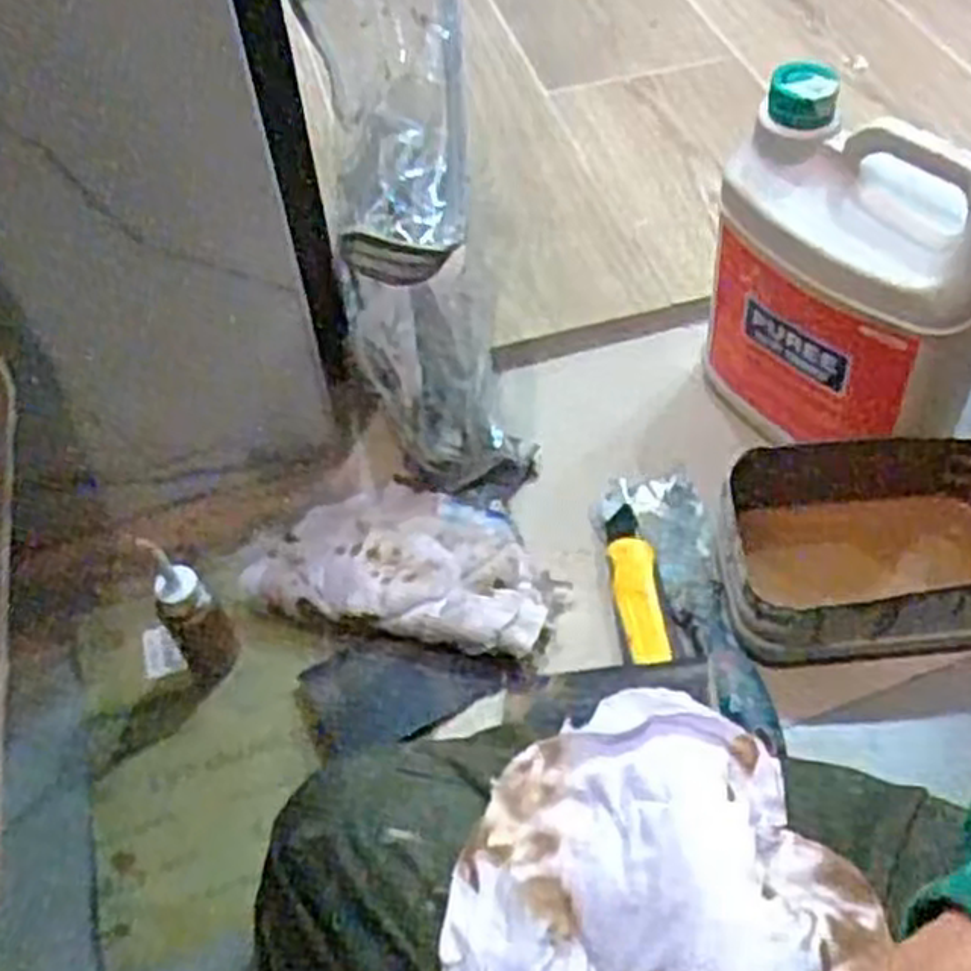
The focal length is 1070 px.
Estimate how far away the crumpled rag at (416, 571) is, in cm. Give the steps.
Edge pixels: (247, 565), (551, 624)
Real size across the line of sight ≈ 19.4 cm
Size in the image = √((551 − 247)² + (624 − 565)²) = 310 px
Distance from the camera = focal length × real size ÷ size in the image = 1070 × 19.4 ÷ 310 = 67.0 cm
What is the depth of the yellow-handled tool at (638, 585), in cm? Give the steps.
Edge pixels: (620, 506), (650, 665)
Real size across the line of sight ≈ 9.9 cm
Size in the image = √((650 − 620)² + (665 − 506)²) = 162 px
Distance from the camera = focal length × real size ÷ size in the image = 1070 × 9.9 ÷ 162 = 65.4 cm
